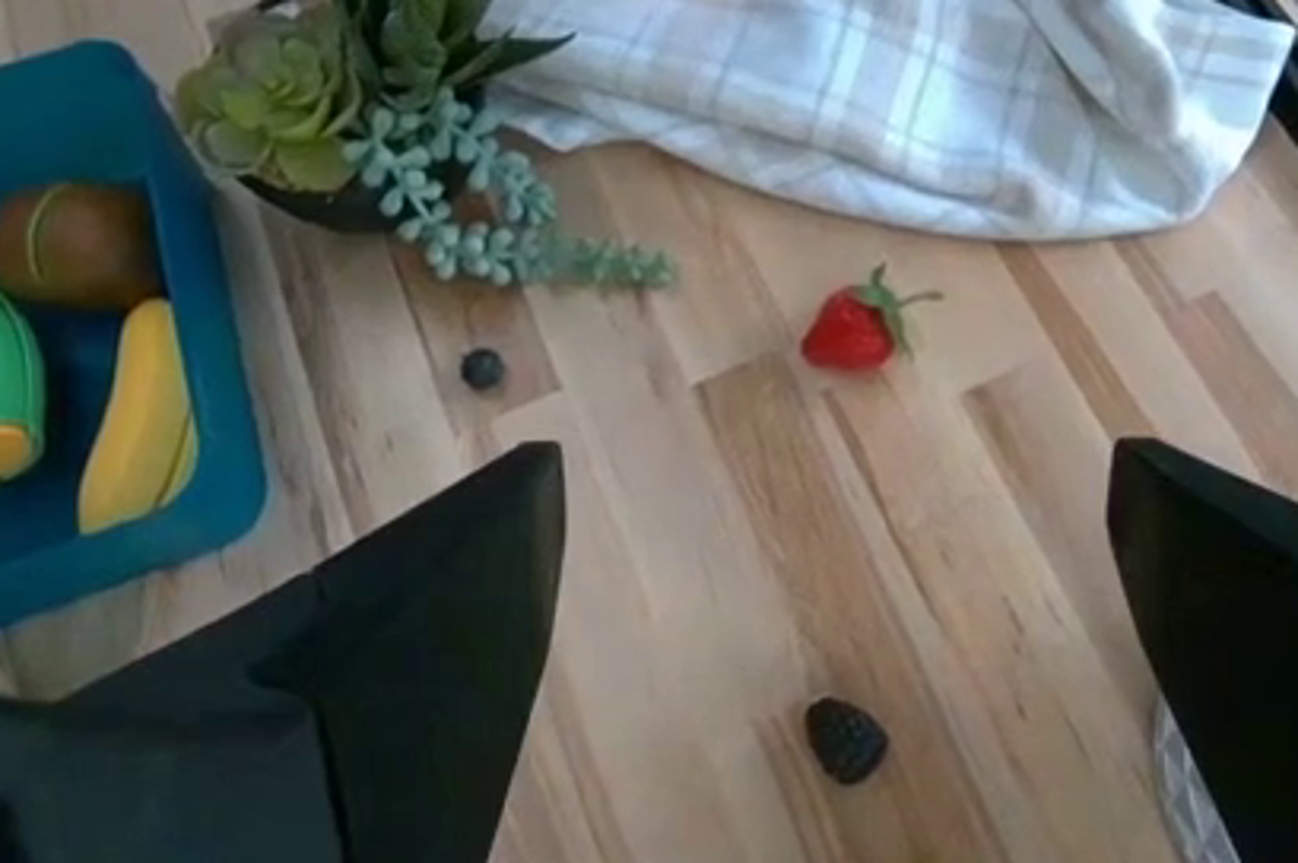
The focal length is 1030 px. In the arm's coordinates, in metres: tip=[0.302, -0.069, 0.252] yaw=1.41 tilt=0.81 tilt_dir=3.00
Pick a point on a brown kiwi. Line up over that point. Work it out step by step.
Brown kiwi: at (71, 245)
Where the gripper would land: (805, 705)
Gap right in the image ~ -0.257 m
Gap up in the image ~ 0.146 m
Image right, in the arm's axes = (cos(yaw), sin(yaw)) = (cos(1.41), sin(1.41)) = (0.160, 0.987)
Image up, in the arm's axes = (-sin(yaw), cos(yaw)) = (-0.987, 0.160)
Move = gap right * image right + gap up * image up = -0.257 * (0.160, 0.987) + 0.146 * (-0.987, 0.160) = (-0.185, -0.230) m
Target = tip + move = (0.302, -0.069) + (-0.185, -0.230) = (0.117, -0.299) m
Distance to move = sqrt((-0.185)**2 + (-0.230)**2) = 0.295 m
Lined up before the move (within 0.02 m)? 0.295 >= 0.02, so no
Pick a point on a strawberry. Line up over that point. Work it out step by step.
Strawberry: at (852, 328)
Where the gripper would land: (805, 705)
Gap right in the image ~ 0.019 m
Gap up in the image ~ 0.127 m
Image right, in the arm's axes = (cos(yaw), sin(yaw)) = (cos(1.41), sin(1.41)) = (0.160, 0.987)
Image up, in the arm's axes = (-sin(yaw), cos(yaw)) = (-0.987, 0.160)
Move = gap right * image right + gap up * image up = 0.019 * (0.160, 0.987) + 0.127 * (-0.987, 0.160) = (-0.122, 0.039) m
Target = tip + move = (0.302, -0.069) + (-0.122, 0.039) = (0.180, -0.030) m
Distance to move = sqrt((-0.122)**2 + 0.039**2) = 0.128 m
Lined up before the move (within 0.02 m)? 0.128 >= 0.02, so no
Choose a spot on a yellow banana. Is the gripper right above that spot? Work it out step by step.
Yellow banana: at (141, 414)
Where the gripper would land: (805, 705)
Gap right in the image ~ -0.227 m
Gap up in the image ~ 0.090 m
Image right, in the arm's axes = (cos(yaw), sin(yaw)) = (cos(1.41), sin(1.41)) = (0.160, 0.987)
Image up, in the arm's axes = (-sin(yaw), cos(yaw)) = (-0.987, 0.160)
Move = gap right * image right + gap up * image up = -0.227 * (0.160, 0.987) + 0.090 * (-0.987, 0.160) = (-0.125, -0.210) m
Target = tip + move = (0.302, -0.069) + (-0.125, -0.210) = (0.177, -0.279) m
Distance to move = sqrt((-0.125)**2 + (-0.210)**2) = 0.244 m
Lined up (within 0.02 m)? 0.244 >= 0.02, so no
